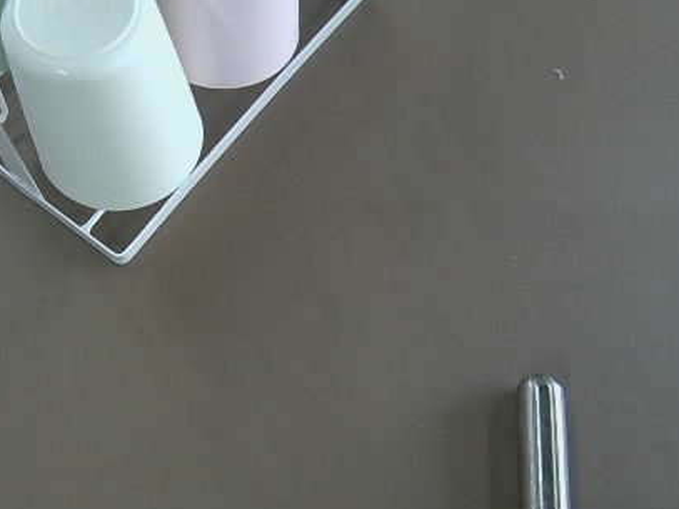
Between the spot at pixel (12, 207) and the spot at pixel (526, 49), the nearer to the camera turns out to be the spot at pixel (12, 207).
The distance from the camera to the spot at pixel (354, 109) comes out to 0.47 metres.
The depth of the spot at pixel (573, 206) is 0.47 metres.
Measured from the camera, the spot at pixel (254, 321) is 0.42 metres away.
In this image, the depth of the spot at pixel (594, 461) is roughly 0.42 metres.
